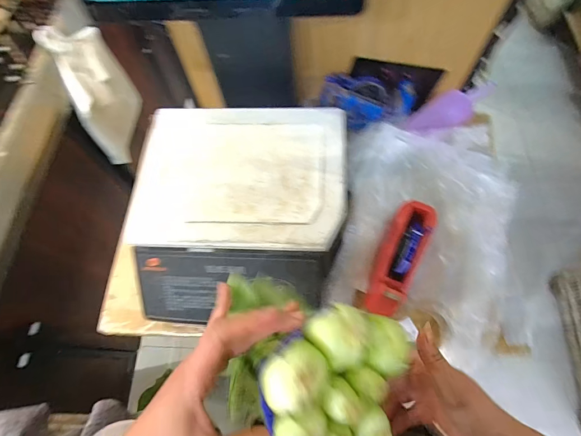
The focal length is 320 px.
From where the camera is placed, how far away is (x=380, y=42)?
62.6cm

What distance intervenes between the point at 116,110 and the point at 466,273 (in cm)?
110.2

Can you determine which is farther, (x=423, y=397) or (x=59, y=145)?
(x=59, y=145)

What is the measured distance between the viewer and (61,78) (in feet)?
2.929

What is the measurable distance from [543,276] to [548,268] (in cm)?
4.2

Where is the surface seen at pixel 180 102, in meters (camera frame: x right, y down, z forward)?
(-0.534, -0.560, 1.572)

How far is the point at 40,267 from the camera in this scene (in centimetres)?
81.4

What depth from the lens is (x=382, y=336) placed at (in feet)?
0.777

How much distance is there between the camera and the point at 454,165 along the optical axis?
718mm

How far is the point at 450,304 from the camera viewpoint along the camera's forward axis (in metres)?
0.600

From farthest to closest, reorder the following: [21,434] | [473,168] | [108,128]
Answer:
[108,128] > [473,168] > [21,434]

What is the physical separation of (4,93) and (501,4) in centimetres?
105.2

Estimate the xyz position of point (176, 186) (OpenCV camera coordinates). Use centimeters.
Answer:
(-19.6, -5.5, 56.0)

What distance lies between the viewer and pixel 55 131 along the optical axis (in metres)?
0.870

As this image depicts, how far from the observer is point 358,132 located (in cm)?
70.4

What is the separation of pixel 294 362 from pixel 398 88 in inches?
26.11

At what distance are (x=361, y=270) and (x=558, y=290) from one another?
1.179m

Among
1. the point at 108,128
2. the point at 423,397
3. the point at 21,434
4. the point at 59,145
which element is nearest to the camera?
the point at 423,397

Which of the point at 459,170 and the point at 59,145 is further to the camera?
the point at 59,145

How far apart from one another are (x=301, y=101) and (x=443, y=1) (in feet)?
1.038

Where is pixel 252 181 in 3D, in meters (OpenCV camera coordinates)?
(-0.064, -0.063, 0.558)

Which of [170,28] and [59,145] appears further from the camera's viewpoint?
[59,145]

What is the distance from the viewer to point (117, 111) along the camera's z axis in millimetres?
1068
